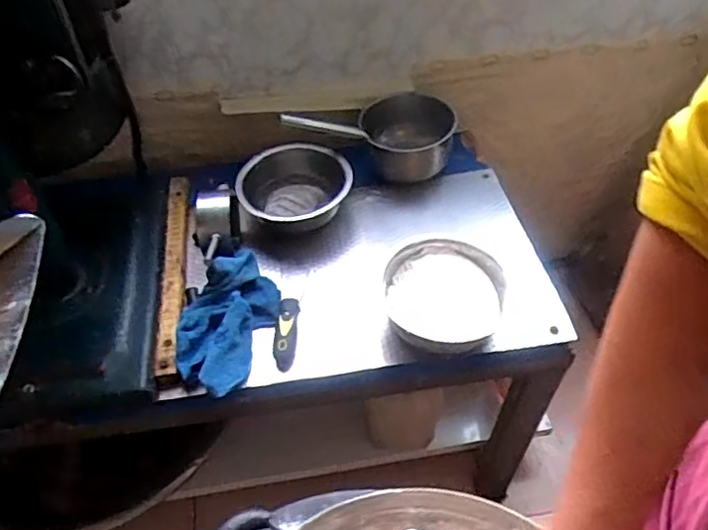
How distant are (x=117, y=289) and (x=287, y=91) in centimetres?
45.2

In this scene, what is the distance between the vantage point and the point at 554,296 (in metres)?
0.925

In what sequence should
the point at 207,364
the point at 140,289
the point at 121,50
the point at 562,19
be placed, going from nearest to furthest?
the point at 207,364
the point at 140,289
the point at 121,50
the point at 562,19

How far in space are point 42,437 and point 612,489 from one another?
0.708m

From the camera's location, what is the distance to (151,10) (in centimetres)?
90.9

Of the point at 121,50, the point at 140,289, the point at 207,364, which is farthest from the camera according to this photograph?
the point at 121,50

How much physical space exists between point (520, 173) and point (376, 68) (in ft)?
1.289

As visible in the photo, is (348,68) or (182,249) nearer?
(182,249)

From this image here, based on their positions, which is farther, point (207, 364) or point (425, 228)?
point (425, 228)

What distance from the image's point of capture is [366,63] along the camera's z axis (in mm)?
1057

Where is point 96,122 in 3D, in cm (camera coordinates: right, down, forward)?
(-35.1, -19.5, 80.5)

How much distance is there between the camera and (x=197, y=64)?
1.011 meters

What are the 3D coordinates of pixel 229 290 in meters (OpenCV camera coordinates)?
(-0.174, 0.036, 0.836)

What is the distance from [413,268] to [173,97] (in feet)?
1.742

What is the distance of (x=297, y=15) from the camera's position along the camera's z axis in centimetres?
96.6

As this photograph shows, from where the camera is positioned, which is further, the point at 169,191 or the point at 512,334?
the point at 169,191

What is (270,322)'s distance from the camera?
85.5 cm

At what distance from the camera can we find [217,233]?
881 millimetres

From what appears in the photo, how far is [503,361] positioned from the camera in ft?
2.718

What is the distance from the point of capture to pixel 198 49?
0.993m

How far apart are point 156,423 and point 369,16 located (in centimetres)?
72.2

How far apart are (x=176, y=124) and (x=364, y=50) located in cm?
35.9

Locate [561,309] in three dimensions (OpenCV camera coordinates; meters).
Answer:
(0.298, 0.064, 0.880)
